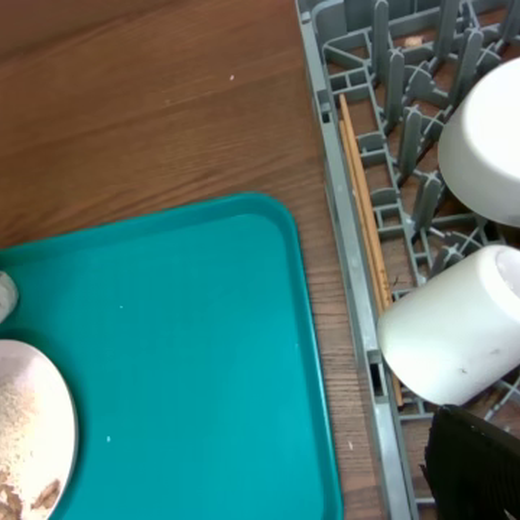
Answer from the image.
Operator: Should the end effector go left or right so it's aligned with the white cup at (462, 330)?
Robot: Right.
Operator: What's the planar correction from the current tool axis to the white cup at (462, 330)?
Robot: Right 14.1 cm; down 7.0 cm.
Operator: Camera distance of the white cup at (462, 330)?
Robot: 25.5 cm.
